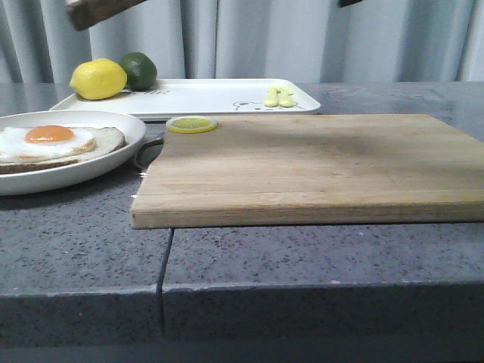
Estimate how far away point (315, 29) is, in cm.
76.8
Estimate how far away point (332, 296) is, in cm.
21.1
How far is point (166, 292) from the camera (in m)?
0.20
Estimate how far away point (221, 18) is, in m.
0.74
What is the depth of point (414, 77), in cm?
88.6
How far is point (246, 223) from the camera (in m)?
0.26
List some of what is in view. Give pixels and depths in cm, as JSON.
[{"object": "loose white bread slice", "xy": [82, 17], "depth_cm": 23.9}, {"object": "white round plate", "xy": [37, 179], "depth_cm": 27.5}, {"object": "fried egg", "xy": [44, 142], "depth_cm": 33.9}, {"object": "green lime", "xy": [142, 73], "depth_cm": 65.2}, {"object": "grey curtain", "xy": [318, 40], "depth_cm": 77.5}, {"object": "yellow lemon", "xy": [103, 78], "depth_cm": 59.0}]
